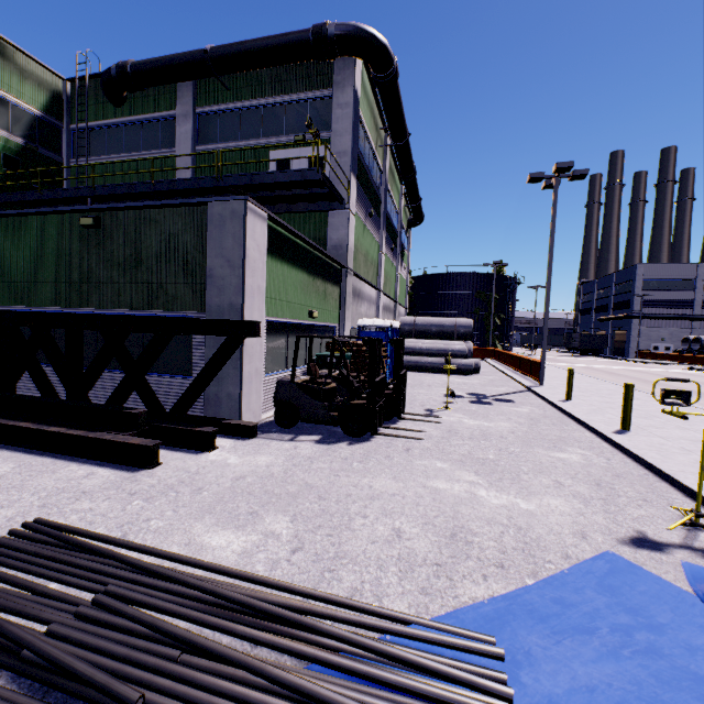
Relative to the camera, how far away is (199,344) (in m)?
8.27

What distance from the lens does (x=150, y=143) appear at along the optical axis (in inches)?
708

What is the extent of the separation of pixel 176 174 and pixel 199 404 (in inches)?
563

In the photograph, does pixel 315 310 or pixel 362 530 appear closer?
pixel 362 530

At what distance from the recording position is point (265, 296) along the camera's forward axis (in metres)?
9.05

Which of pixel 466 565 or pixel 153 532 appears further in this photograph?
pixel 153 532

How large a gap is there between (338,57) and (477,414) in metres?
15.0

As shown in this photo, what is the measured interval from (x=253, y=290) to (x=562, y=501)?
7049 millimetres

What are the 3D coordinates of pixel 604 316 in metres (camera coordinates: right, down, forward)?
(46.03, -6.52, 64.19)

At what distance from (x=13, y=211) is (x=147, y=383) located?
20.1 feet

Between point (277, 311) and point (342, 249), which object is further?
point (342, 249)

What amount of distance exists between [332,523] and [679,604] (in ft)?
11.0

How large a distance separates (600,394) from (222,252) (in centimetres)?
1563

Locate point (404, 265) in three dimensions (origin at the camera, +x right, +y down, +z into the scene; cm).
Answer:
(513, -848, 3456)

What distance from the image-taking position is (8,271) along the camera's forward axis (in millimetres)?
9758

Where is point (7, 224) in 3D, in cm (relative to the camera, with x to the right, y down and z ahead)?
(-949, -350, 969)

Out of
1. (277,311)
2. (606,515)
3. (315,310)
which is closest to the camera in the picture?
(606,515)

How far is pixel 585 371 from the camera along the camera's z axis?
29.3 metres

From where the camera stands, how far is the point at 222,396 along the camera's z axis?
793 centimetres

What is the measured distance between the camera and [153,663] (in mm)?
2201

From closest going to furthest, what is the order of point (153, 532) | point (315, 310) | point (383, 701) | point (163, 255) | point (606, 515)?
point (383, 701) → point (153, 532) → point (606, 515) → point (163, 255) → point (315, 310)

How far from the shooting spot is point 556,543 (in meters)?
4.06

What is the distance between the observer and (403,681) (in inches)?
86.6
